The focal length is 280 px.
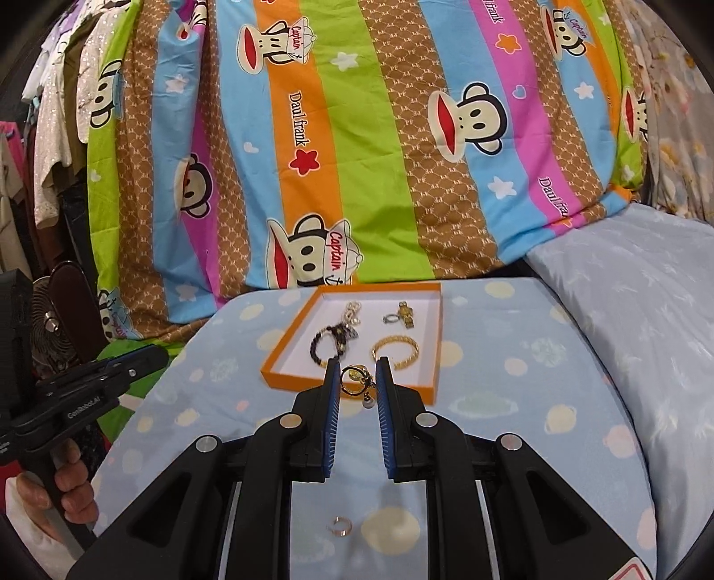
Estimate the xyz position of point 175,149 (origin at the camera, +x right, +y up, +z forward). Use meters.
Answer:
(-0.455, 0.374, 0.501)

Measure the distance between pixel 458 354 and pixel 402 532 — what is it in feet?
0.71

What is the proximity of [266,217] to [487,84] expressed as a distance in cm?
61.1

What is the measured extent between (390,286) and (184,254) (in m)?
0.54

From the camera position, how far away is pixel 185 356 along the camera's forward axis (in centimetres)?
42.5

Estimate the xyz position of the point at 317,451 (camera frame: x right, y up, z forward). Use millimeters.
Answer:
(-11, -42, 69)

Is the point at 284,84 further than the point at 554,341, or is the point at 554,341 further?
the point at 284,84

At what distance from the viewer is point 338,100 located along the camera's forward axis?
1.690 ft

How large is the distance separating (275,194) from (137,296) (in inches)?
17.47

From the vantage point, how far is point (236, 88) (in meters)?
0.49

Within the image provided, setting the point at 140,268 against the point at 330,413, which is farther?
the point at 140,268

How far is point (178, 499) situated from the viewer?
45mm

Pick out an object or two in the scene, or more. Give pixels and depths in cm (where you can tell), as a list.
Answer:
- table (513, 424): 22.1 cm
- gold earring (355, 380)

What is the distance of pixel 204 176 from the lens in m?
0.63

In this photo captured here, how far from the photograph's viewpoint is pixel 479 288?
42.6 cm

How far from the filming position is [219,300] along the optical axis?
2.184ft

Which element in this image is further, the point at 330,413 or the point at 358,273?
the point at 358,273

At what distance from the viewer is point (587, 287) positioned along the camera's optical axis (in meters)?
0.30
